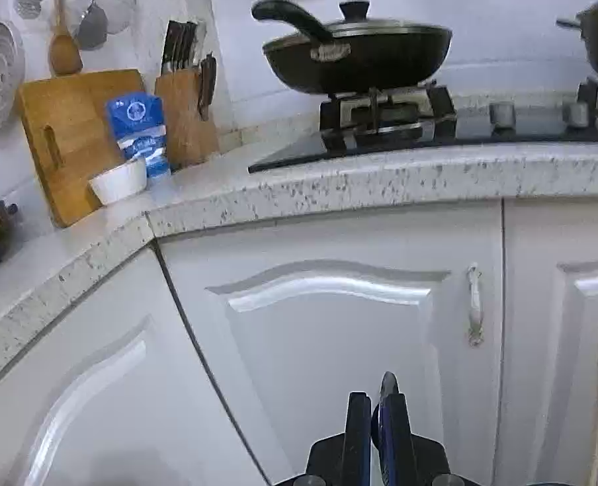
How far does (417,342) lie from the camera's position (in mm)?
486

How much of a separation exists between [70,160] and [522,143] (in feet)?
2.350

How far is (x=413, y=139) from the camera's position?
479 mm

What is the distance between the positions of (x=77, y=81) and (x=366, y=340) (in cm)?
72.6

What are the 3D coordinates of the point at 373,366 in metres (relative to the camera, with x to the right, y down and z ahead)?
(0.099, 0.166, 0.525)

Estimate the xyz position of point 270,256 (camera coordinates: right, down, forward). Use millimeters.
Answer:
(-35, 17, 504)

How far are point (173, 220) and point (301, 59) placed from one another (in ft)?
0.966

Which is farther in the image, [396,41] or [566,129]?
[396,41]

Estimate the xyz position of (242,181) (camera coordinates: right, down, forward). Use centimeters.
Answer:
(-7.0, -7.5, 49.1)

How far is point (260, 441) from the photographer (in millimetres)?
682

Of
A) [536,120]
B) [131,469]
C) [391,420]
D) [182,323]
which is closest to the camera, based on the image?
[391,420]

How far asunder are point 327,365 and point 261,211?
0.786 ft

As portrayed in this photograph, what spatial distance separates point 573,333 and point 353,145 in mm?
368

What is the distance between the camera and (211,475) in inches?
23.08

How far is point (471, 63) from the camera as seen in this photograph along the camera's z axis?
2.669 ft

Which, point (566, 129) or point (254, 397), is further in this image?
point (254, 397)

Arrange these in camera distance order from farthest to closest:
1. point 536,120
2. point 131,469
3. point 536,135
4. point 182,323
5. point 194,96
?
1. point 194,96
2. point 182,323
3. point 536,120
4. point 131,469
5. point 536,135

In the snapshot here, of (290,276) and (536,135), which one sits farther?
(290,276)

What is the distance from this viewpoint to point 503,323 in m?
0.440

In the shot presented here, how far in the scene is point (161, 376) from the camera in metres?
0.533

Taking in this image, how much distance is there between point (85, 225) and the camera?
0.577 m

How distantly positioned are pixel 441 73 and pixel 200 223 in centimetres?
67.3

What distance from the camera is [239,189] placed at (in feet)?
1.492
